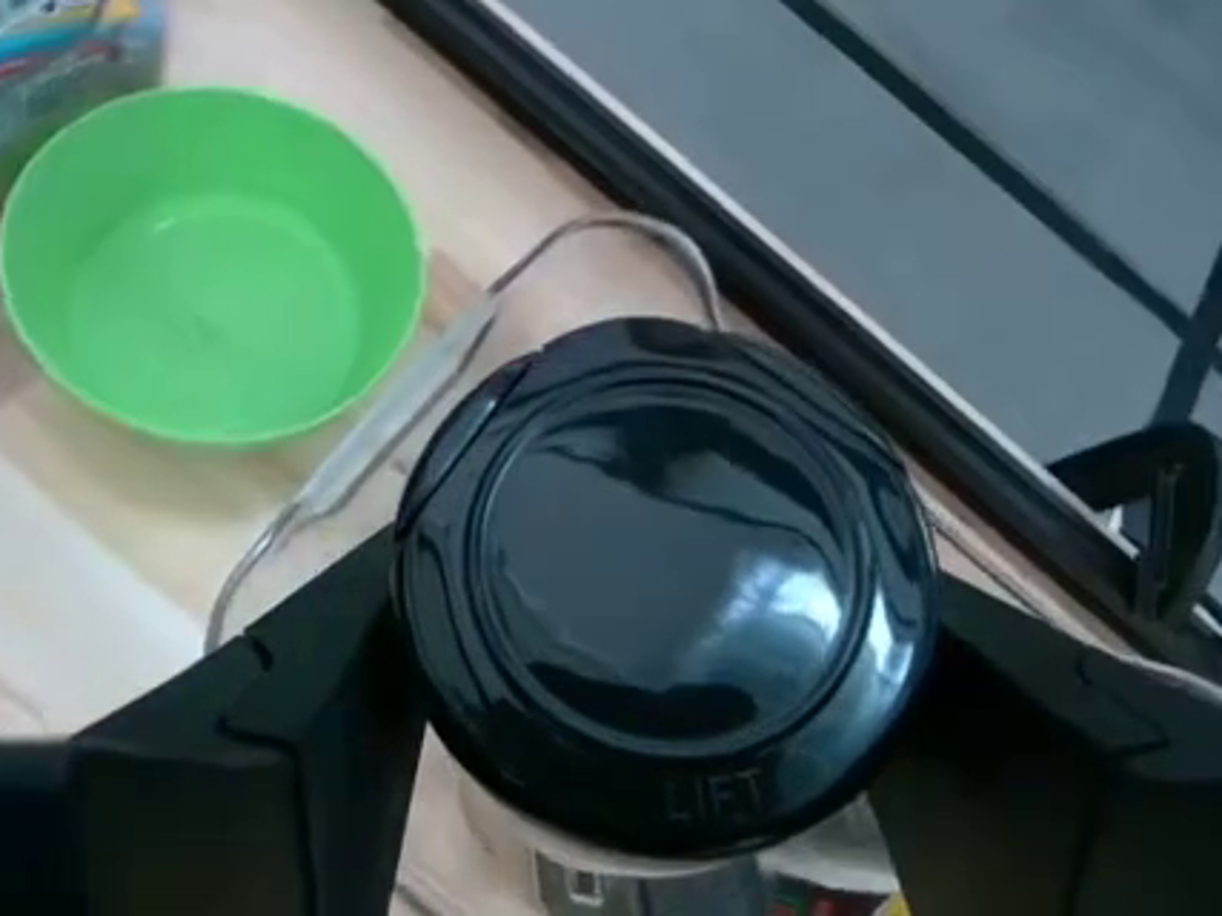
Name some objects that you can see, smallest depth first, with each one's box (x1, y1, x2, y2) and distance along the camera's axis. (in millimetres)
- green plastic bowl: [0, 89, 424, 444], 316 mm
- metal wire handle: [203, 212, 721, 653], 330 mm

